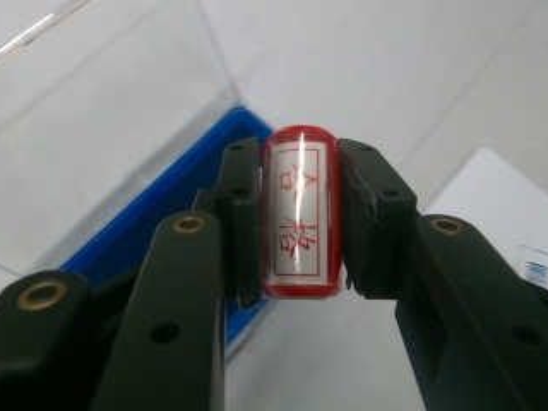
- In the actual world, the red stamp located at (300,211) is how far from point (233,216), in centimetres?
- Somewhere around 2.3 centimetres.
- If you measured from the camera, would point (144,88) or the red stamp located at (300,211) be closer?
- Going with the red stamp located at (300,211).
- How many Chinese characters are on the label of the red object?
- Two
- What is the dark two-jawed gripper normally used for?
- Grasping and holding objects
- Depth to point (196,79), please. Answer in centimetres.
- Its depth is about 22.4 centimetres.
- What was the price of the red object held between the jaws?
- The photo can't tell us what the red object cost.
